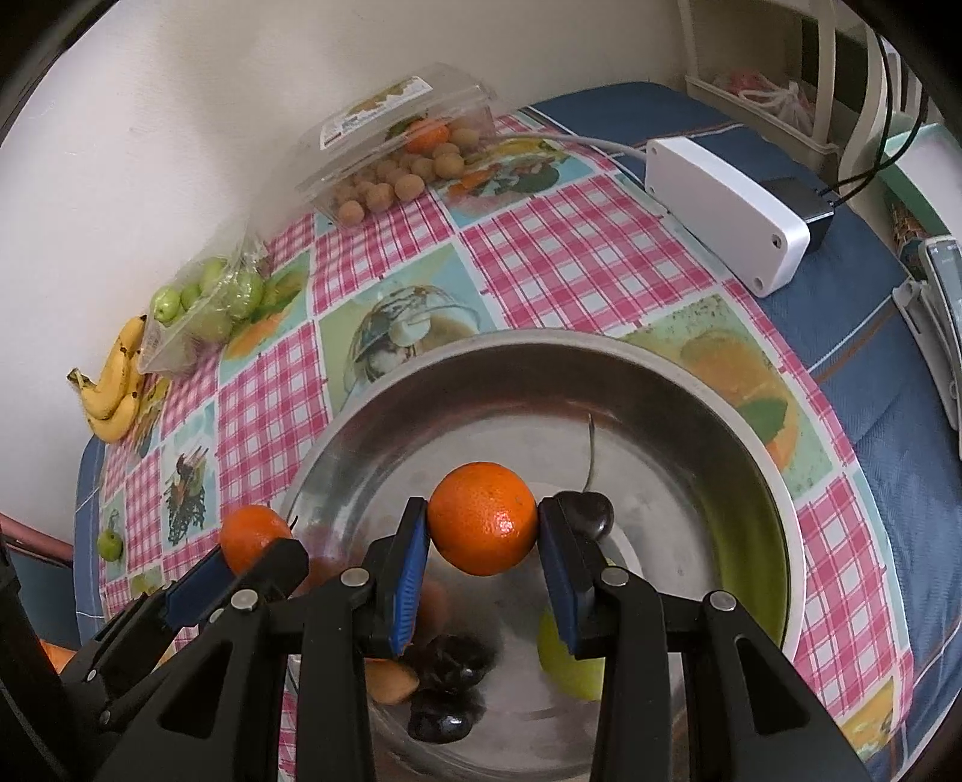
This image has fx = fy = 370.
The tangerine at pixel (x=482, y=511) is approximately 34 mm in width.
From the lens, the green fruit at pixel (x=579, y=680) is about 99 mm away.
